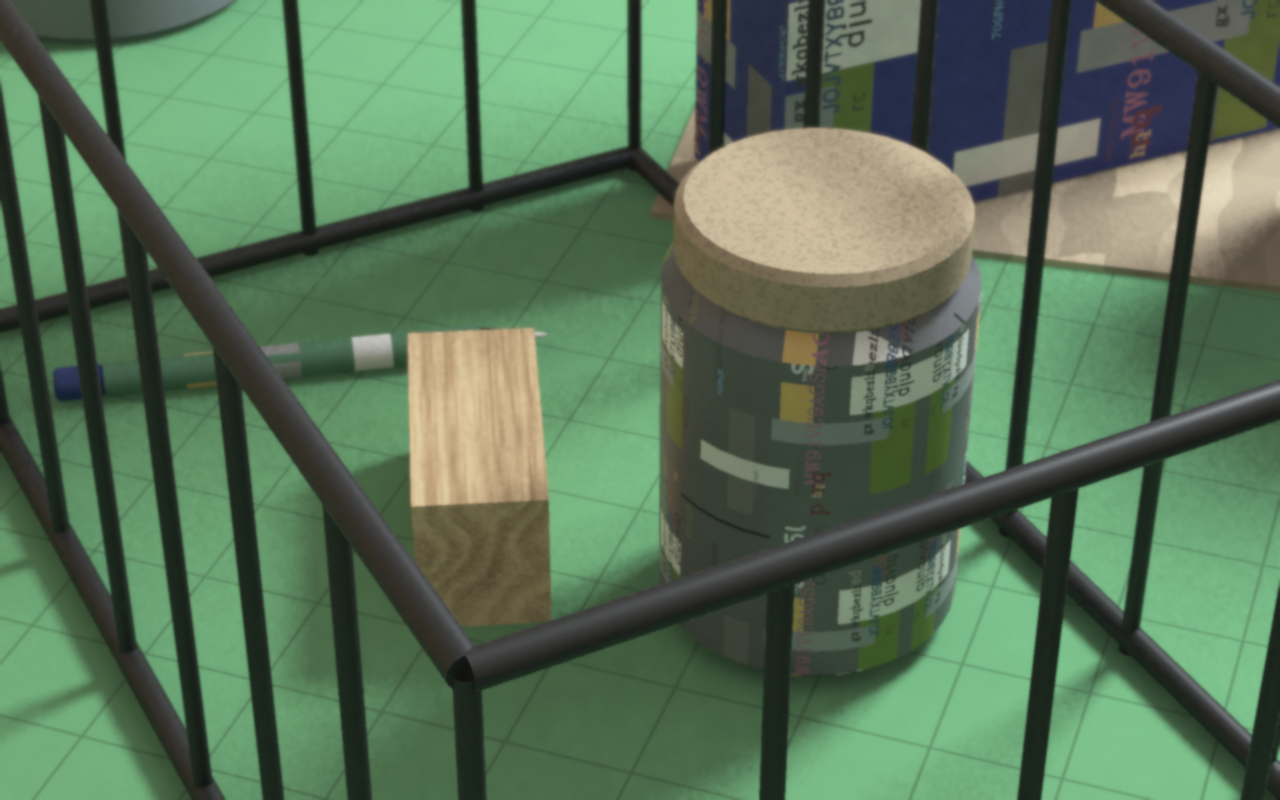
> For this image, determine the depth of the jar at (816, 380). Answer in inches. Answer in JSON.
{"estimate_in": 22.3}
> What's the camera depth reading for the block at (480, 474) (inches)? Answer in JSON.
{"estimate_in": 24.6}
> i need the depth for the spot at pixel (855, 93)
Answer in inches. Answer in JSON.
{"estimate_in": 29.5}
> I need to know if the spot at pixel (539, 530) is closer than 20 in to the camera. Answer in JSON.
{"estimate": false}
> Between the jar at (816, 380) and the block at (480, 474), how far is it (inches)? Answer in JSON.
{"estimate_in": 3.8}
> Say the depth of the spot at pixel (269, 558). Answer in inches. Answer in JSON.
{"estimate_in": 25.9}
> The spot at pixel (294, 516) and the spot at pixel (987, 159): which one is nearer to the camera? Answer in JSON.
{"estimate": "spot at pixel (294, 516)"}
